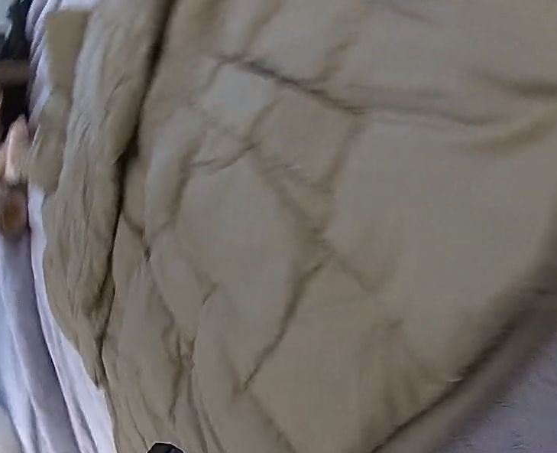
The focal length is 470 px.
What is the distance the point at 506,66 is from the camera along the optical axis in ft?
0.42

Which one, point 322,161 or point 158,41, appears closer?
point 322,161

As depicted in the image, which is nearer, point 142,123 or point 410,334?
point 410,334

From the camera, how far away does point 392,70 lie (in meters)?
0.17

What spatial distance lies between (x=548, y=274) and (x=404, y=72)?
9.1 centimetres

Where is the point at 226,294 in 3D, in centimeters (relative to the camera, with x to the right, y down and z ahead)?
(-3.0, 3.8, 26.5)

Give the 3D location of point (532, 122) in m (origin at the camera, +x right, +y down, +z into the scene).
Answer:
(0.073, -0.034, 0.123)

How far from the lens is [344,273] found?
0.19 meters

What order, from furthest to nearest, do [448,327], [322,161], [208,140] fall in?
1. [208,140]
2. [322,161]
3. [448,327]

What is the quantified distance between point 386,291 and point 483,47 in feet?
0.32

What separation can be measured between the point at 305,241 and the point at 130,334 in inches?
10.96

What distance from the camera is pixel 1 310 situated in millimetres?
1228

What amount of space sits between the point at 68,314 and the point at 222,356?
356mm

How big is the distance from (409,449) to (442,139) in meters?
0.12

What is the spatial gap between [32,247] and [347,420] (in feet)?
3.10

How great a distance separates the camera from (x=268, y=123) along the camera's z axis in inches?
9.20

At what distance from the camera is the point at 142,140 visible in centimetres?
35.8

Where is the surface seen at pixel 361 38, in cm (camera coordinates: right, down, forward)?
(3.1, -8.0, 18.5)

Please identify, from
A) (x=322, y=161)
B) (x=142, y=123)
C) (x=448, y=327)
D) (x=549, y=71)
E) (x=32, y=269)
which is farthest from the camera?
(x=32, y=269)

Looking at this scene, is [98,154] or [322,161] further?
[98,154]

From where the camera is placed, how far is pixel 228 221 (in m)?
0.26

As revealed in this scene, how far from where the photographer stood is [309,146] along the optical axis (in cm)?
20.9

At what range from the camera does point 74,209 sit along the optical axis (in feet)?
1.45
